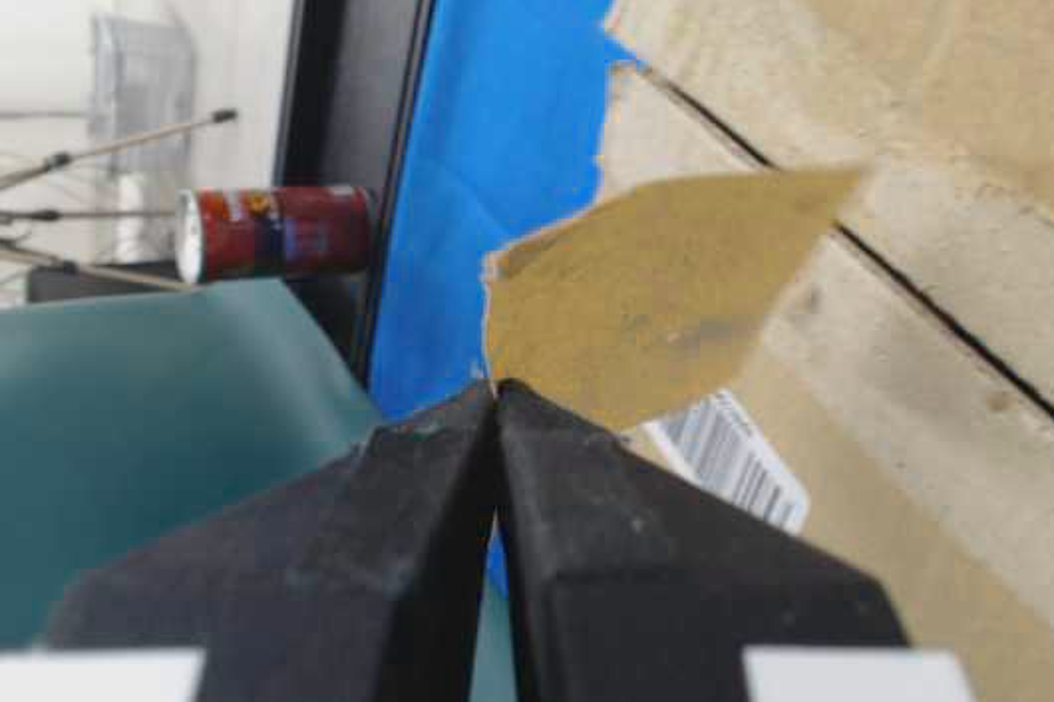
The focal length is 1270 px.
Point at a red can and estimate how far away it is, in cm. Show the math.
Pixel: (307, 229)
Opposite edges: (178, 237), (369, 228)
Size in the image = √((369 − 178)² + (237 − 228)²) = 191 px
True size ≈ 6.6 cm
Distance = focal length × true size / size in the image = 1270 × 6.6 / 191 = 43.9 cm
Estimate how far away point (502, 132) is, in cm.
34.1
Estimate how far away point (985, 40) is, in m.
0.12
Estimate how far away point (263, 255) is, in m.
0.43
